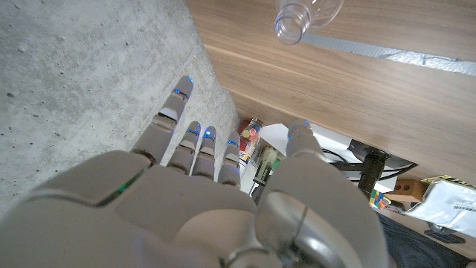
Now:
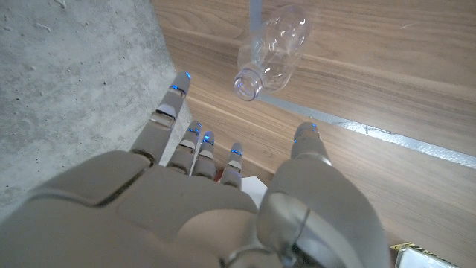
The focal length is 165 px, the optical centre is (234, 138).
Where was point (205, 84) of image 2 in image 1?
[226, 28]
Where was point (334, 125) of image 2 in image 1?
[381, 59]
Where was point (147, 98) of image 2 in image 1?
[168, 54]
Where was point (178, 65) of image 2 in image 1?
[194, 9]
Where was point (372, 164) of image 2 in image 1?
[422, 99]
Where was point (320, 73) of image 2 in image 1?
out of view
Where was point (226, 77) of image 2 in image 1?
[251, 15]
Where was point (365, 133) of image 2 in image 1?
[421, 64]
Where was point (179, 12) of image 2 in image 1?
out of view
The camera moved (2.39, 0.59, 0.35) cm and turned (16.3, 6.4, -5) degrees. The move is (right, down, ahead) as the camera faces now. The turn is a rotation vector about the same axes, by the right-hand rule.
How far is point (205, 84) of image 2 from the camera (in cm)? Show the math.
Match in image 1: (226, 28)
Lens distortion: small, but non-square pixels can throw off triangulation
Depth ≈ 39.5 cm
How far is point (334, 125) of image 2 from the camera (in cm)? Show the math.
Match in image 1: (381, 59)
Lens distortion: small, but non-square pixels can throw off triangulation
Depth ≈ 28.6 cm
